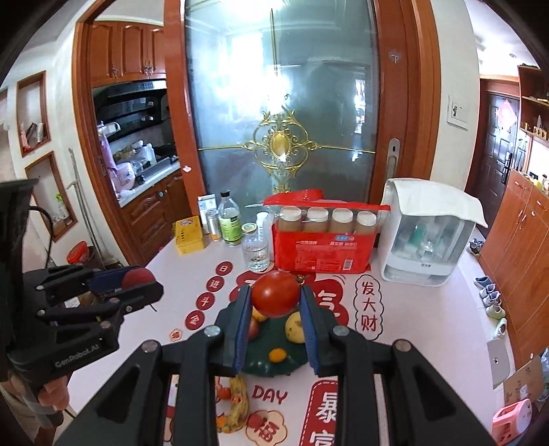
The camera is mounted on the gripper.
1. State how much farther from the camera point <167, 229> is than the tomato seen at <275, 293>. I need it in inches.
62 inches
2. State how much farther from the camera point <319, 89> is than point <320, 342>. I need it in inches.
16 inches
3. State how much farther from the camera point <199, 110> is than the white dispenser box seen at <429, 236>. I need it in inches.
6 inches
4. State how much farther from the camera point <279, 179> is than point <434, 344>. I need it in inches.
12 inches
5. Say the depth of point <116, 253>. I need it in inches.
50 inches
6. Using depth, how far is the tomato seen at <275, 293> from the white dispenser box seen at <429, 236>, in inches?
21 inches
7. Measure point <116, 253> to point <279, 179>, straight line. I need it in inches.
55 inches
